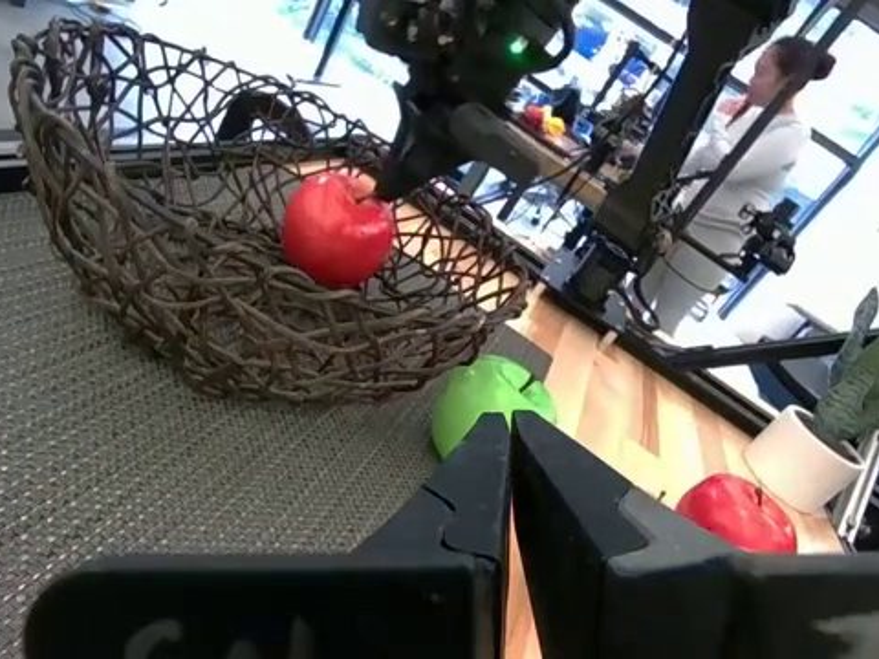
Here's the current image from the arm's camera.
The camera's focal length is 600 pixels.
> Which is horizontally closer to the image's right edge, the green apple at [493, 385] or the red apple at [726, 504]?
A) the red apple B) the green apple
A) the red apple
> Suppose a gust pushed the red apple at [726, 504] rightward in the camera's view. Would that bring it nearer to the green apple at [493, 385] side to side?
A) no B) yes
A) no
